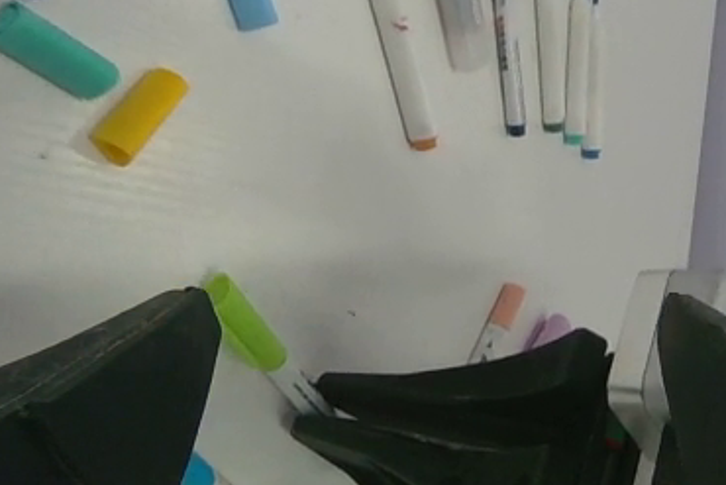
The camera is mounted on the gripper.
### Is the green cap at (244, 321) to the gripper's left or to its right?
I'd say left.

### Quick one: lateral offset from the jaws to the orange-capped pen at (501, 317) (mm)?
27 millimeters to the right to line up with the orange-capped pen at (501, 317).

### What distance separates the orange-capped pen at (501, 317) from the camera (mm)?
438 millimeters from the camera.

